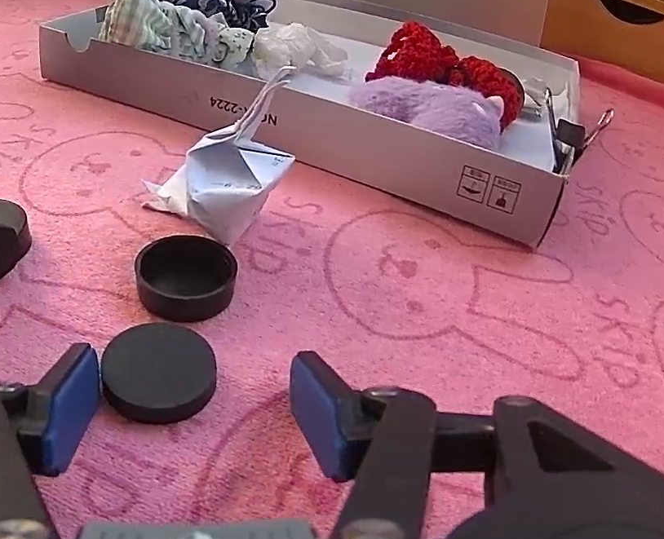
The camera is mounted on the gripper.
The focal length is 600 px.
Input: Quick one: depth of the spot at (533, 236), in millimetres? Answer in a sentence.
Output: The spot at (533, 236) lies at roughly 254 mm from the camera.
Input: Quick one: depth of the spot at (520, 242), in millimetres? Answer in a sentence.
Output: The spot at (520, 242) lies at roughly 259 mm from the camera.
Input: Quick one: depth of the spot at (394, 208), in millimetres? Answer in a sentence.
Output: The spot at (394, 208) lies at roughly 267 mm from the camera.
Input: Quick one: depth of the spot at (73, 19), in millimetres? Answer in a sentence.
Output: The spot at (73, 19) lies at roughly 332 mm from the camera.
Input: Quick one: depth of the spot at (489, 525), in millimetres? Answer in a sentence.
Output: The spot at (489, 525) lies at roughly 63 mm from the camera.
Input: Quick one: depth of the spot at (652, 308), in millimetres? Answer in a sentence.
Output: The spot at (652, 308) lies at roughly 240 mm from the camera.
